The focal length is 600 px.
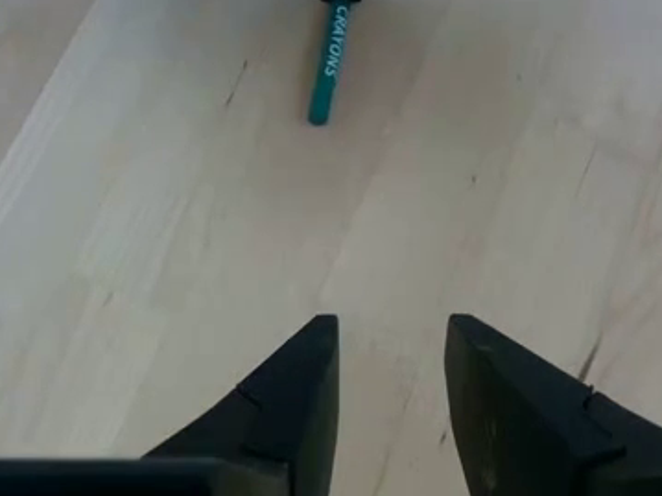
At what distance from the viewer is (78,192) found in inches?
9.43

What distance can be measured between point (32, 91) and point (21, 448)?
0.144 m

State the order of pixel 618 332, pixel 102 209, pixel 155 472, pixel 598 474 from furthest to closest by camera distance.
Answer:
1. pixel 102 209
2. pixel 618 332
3. pixel 598 474
4. pixel 155 472

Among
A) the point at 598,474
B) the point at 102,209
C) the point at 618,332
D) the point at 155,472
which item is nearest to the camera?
the point at 155,472

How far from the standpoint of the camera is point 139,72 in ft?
0.820

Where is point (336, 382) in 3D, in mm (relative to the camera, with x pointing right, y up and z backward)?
(1, -21, -93)

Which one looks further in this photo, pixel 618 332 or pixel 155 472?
pixel 618 332

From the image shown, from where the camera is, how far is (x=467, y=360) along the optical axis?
0.092m

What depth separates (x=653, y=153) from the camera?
0.230 m

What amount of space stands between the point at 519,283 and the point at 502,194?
0.114 feet

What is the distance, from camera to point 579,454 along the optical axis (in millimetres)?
60

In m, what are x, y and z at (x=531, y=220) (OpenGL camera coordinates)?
(0.077, 0.011, -0.227)

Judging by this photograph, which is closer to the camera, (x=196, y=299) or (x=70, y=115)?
(x=196, y=299)

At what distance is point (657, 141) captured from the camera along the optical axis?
231 mm

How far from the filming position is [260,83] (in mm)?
246

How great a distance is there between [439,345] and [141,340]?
111 millimetres

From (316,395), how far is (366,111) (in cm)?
18.1

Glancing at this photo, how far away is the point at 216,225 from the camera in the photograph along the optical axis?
9.19 inches

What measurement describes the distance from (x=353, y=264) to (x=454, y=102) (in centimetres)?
7.8

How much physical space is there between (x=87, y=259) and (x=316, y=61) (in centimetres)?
12.1

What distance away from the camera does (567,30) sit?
24.4 cm

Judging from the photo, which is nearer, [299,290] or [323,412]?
[323,412]

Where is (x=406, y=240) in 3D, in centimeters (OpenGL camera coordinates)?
(2.9, 0.3, -22.8)
